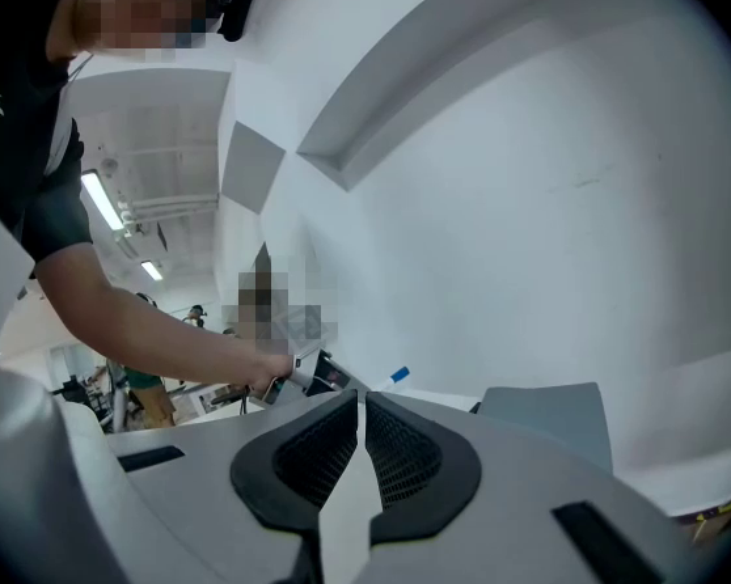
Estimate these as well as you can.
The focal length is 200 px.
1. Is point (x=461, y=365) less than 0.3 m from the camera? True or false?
false
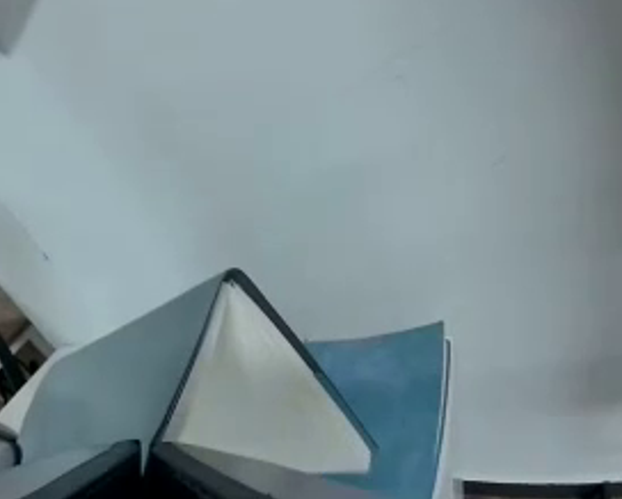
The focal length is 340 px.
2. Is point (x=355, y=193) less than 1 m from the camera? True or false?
true
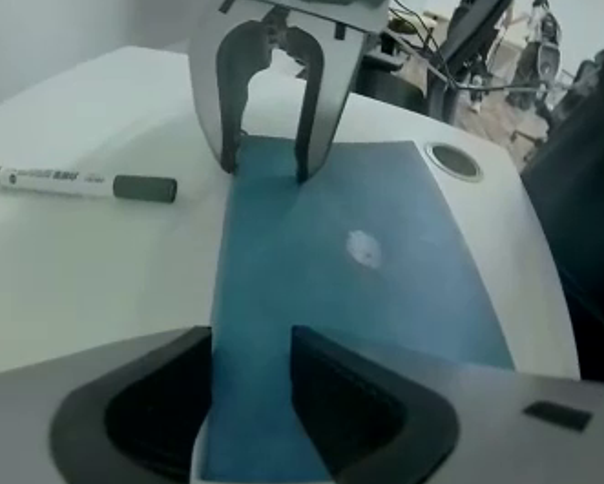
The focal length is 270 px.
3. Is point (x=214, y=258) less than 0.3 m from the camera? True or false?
true
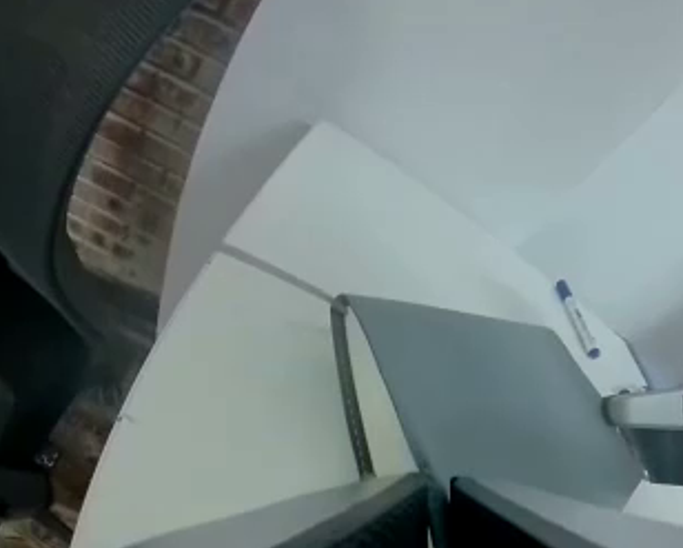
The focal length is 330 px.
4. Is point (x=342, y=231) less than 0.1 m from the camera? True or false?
false
